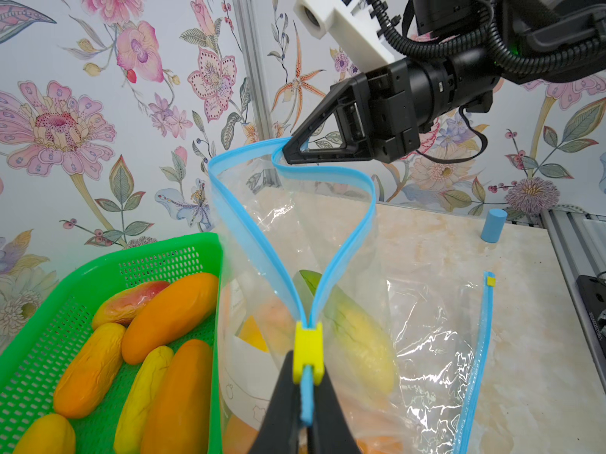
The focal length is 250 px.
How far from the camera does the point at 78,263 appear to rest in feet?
1.50

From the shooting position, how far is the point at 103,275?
1.421ft

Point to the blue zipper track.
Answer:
(343, 251)

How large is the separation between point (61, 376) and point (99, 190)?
0.926 feet

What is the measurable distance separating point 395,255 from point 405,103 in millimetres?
365

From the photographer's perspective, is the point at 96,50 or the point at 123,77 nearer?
the point at 96,50

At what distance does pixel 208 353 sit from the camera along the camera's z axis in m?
0.31

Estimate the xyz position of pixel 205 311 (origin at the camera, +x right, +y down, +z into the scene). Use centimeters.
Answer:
(-14.8, 12.1, 39.2)

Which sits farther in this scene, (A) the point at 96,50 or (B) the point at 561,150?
(B) the point at 561,150

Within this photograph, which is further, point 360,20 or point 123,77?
point 123,77

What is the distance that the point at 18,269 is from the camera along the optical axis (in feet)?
1.29

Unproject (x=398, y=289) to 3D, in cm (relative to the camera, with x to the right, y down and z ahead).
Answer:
(16.4, 10.0, 43.8)

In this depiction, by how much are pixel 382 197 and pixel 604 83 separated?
17.85 inches

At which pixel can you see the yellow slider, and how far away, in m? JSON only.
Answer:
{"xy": [308, 346], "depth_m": 0.087}

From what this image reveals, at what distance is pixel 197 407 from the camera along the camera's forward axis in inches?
10.13

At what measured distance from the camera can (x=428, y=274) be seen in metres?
0.46

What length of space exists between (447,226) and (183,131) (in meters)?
0.63

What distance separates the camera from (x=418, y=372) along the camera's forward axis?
1.078ft

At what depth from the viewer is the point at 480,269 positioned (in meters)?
0.45
